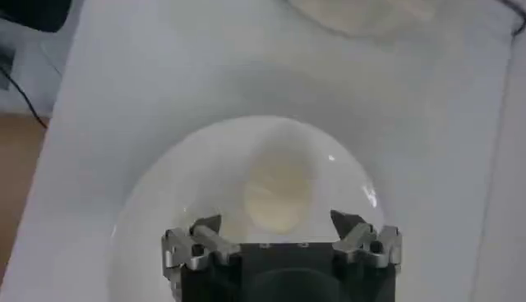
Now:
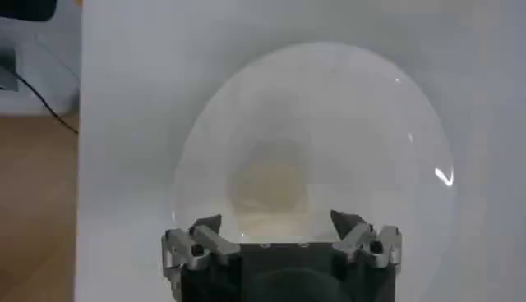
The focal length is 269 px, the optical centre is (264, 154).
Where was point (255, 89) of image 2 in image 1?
[209, 148]
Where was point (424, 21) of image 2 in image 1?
[379, 109]
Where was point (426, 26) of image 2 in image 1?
[381, 113]
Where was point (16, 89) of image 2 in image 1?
[6, 89]
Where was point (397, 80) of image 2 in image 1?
[344, 158]
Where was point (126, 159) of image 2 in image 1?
[76, 192]
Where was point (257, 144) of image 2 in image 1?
[204, 197]
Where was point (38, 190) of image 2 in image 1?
[2, 188]
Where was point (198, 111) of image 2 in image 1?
[154, 158]
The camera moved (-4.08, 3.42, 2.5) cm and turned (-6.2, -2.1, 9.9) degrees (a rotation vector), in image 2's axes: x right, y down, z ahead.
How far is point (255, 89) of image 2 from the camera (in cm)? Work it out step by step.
Same point in image 1: (209, 148)
Lens distortion: small
With the camera's turn undone = (209, 148) rotated by (6.2, 2.1, -9.9) degrees = (216, 128)
Disparity in x = 216 - 255 = -39 px
Pixels from centre = 216 - 264 = -48 px
Depth = (focal length * move right - pixels from centre * move ahead) / disparity = (269 * (-4.08) - (-48) * 2.5) / (-39) = (-1097.52 - (-120)) / (-39) = -977.52 / (-39) = 25.1 cm
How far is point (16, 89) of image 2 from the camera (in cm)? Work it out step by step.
Same point in image 1: (6, 89)
Lens distortion: small
With the camera's turn undone = (6, 89) rotated by (6.2, 2.1, -9.9) degrees = (9, 105)
Disparity in y = 105 - 89 = 16 px
Pixels from centre = 105 - 154 = -49 px
Depth = (focal length * move down - pixels from centre * move ahead) / disparity = (269 * 3.42 - (-49) * 2.5) / 16 = (919.98 - (-122.5)) / 16 = 1042.48 / 16 = 65.2 cm
